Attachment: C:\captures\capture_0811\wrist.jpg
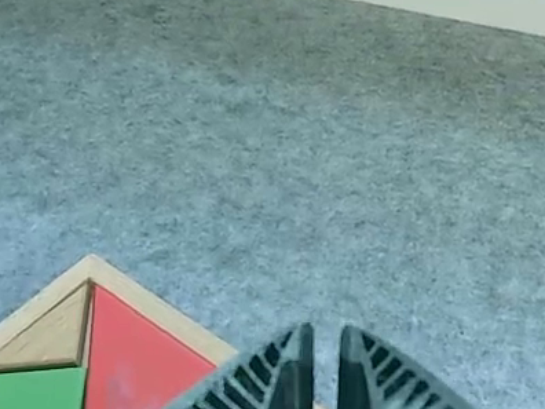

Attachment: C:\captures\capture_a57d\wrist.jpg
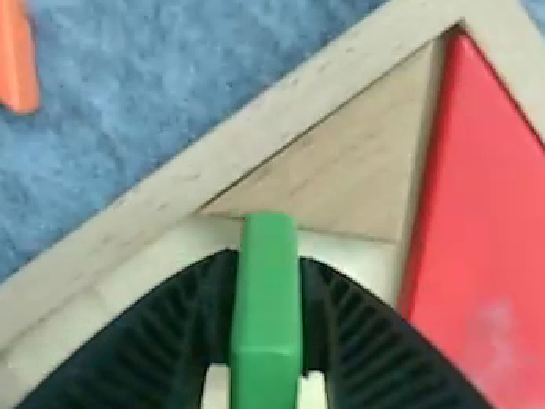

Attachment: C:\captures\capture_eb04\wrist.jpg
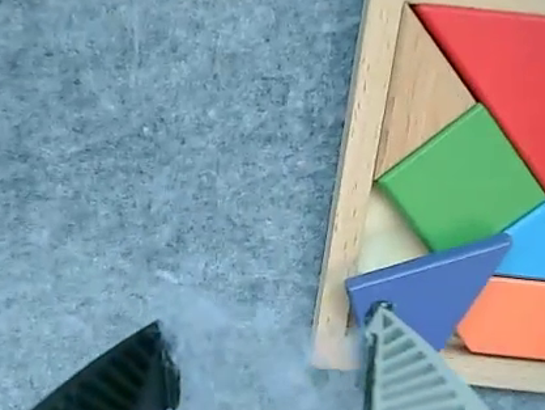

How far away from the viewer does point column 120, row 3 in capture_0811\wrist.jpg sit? approx. 41.7 cm
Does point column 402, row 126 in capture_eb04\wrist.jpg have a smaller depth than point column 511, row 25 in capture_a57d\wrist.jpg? no
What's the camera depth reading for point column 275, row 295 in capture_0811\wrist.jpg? approx. 25.9 cm
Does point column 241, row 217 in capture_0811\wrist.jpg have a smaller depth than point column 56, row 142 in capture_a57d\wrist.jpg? no
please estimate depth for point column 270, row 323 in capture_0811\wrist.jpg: approx. 25.0 cm
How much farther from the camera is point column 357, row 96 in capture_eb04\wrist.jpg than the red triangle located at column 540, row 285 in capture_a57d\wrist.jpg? 5.0 cm
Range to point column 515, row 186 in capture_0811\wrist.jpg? approx. 30.0 cm
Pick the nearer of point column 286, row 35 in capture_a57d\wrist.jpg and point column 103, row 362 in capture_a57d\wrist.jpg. point column 103, row 362 in capture_a57d\wrist.jpg
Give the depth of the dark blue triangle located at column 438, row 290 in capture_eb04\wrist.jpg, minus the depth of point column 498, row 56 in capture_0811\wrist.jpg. -20.6 cm
